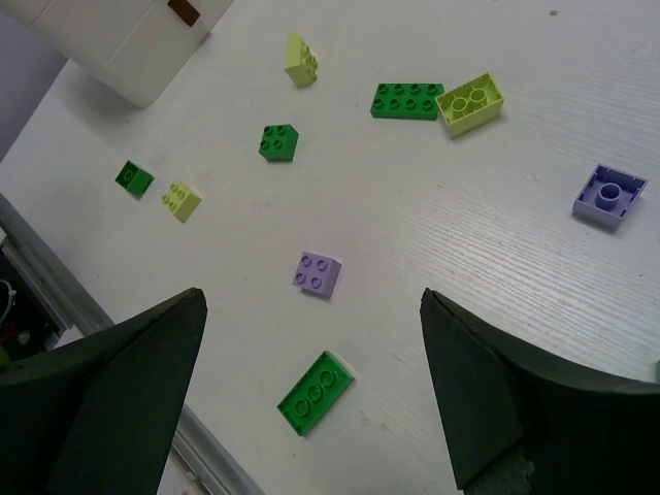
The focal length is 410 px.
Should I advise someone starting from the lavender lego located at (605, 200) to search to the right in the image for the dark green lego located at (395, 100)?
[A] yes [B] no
B
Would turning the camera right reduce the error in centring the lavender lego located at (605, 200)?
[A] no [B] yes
B
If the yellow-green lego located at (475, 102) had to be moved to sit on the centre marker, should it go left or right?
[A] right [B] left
B
